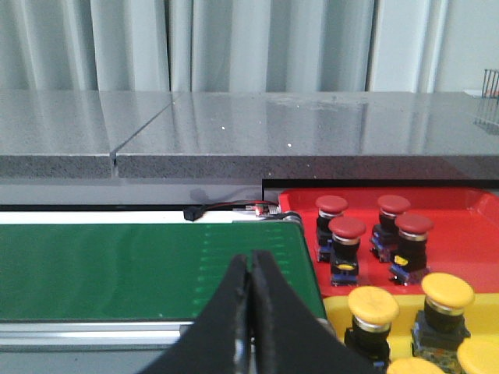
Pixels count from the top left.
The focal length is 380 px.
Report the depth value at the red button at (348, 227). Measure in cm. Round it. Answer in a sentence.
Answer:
The depth at the red button at (348, 227) is 40 cm.
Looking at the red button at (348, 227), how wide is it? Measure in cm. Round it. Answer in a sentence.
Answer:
A gripper closing on the red button at (348, 227) needs an opening of about 4 cm.
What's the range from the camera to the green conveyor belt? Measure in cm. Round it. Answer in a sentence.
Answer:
From the viewpoint of this photo, the green conveyor belt is 34 cm away.
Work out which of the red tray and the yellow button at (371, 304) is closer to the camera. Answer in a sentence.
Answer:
For the red tray versus the yellow button at (371, 304), closer to the camera is the yellow button.
